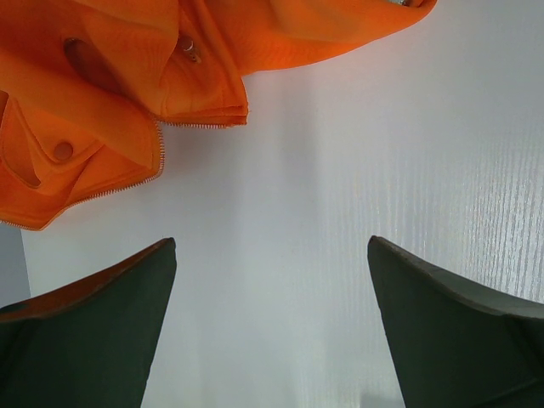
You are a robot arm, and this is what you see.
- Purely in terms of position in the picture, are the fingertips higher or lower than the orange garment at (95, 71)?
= lower
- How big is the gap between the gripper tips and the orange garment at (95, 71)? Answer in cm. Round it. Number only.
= 17
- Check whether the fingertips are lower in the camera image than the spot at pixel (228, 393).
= no
